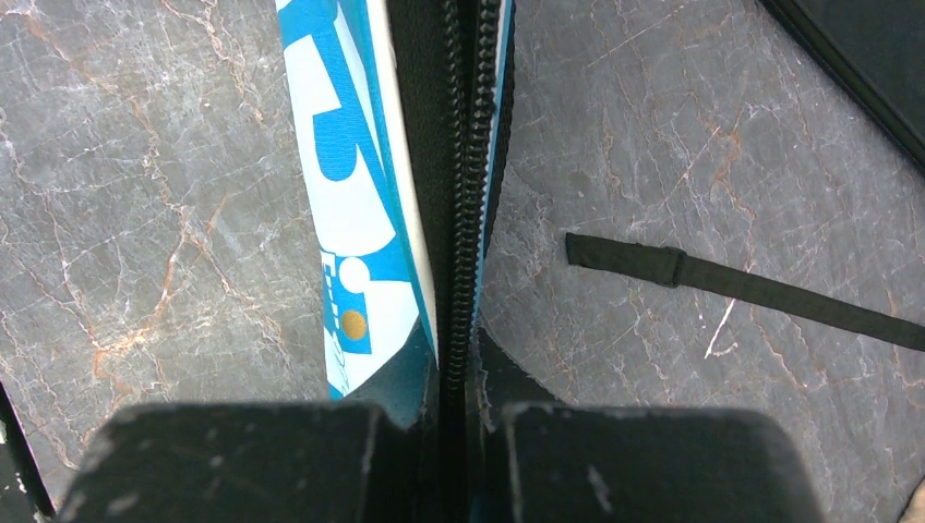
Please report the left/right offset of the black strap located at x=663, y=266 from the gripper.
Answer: Right: 12.3 cm
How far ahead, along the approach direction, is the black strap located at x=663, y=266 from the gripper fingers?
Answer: 9.5 cm
